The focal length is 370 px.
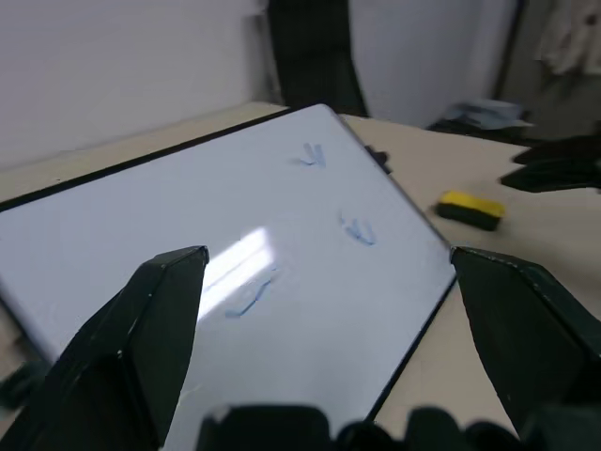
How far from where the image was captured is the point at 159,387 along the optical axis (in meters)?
0.069

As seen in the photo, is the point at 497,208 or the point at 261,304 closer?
the point at 261,304

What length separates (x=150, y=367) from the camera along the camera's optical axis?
2.59 inches

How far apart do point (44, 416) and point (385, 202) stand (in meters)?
0.364

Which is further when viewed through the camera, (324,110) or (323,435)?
(324,110)

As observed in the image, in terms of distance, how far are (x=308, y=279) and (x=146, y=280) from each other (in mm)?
224

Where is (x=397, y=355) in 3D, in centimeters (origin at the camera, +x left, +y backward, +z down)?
(-7.4, -28.4, 9.9)

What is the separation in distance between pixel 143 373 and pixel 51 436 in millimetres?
15

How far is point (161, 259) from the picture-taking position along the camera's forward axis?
8.4cm

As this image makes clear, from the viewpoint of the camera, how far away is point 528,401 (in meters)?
0.071

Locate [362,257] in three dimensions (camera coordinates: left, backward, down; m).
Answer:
(-0.054, -0.331, 0.027)

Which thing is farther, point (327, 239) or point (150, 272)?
point (327, 239)

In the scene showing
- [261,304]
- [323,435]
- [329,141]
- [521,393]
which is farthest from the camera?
[329,141]

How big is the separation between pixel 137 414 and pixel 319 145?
0.347 metres

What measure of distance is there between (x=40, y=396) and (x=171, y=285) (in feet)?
0.094

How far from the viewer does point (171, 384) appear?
0.244 feet

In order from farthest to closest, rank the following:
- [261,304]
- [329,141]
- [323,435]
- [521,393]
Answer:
[329,141] → [261,304] → [521,393] → [323,435]

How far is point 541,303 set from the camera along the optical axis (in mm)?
68

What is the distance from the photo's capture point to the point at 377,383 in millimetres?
262

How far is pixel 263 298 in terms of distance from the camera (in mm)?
263

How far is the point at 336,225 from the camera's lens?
34.0 cm

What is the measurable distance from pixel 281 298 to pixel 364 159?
0.207 metres

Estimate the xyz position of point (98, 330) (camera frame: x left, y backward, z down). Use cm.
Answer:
(3.4, -6.2, 1.7)
